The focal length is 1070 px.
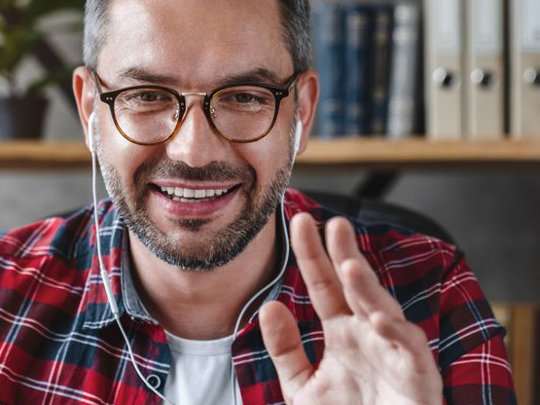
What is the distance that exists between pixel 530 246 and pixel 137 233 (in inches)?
44.1

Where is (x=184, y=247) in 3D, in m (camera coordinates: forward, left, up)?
(1.18, 0.09, -0.05)

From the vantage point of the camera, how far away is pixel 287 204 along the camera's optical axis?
1342mm

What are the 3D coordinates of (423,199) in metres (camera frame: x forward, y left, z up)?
(2.11, -0.30, 0.01)

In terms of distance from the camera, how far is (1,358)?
3.84 feet

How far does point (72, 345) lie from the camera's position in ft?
3.94

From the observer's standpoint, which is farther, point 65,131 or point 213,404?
point 65,131

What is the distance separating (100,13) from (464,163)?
2.58ft

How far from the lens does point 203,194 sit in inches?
45.8

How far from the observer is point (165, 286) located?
1233 millimetres

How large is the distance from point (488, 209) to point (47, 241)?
1.07m

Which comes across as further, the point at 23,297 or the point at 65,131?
the point at 65,131

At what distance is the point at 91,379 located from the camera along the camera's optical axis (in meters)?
1.18

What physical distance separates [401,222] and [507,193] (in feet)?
2.69

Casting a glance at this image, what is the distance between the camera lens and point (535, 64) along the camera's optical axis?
173 cm

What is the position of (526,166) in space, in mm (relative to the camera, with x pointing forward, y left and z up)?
(1899, -456, 63)

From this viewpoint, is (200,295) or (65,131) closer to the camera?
(200,295)

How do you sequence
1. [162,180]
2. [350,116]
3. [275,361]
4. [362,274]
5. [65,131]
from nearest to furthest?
[362,274], [275,361], [162,180], [350,116], [65,131]

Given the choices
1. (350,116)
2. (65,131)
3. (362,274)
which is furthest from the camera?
(65,131)

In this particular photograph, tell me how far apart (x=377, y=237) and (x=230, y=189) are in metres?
0.24

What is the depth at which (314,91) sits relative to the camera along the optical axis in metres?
1.28

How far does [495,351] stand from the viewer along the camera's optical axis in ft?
3.97

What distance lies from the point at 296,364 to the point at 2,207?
4.27ft
